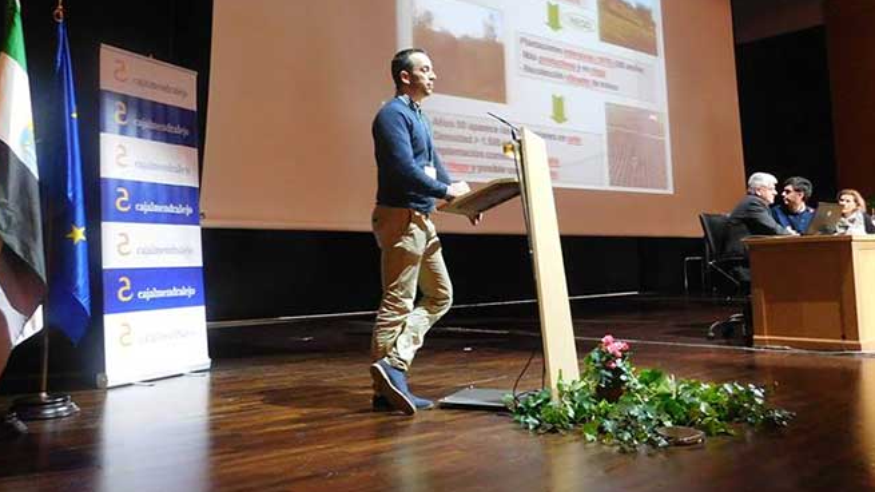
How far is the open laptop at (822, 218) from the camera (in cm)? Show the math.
Edge pixels: (803, 232), (837, 232)
Real size: about 20.3 cm
Apparent size = 837 - 803 = 34 px
Focal length: about 780 px
Distance from the camera = focal length * real size / apparent size = 780 * 20.3 / 34 = 465.7 cm
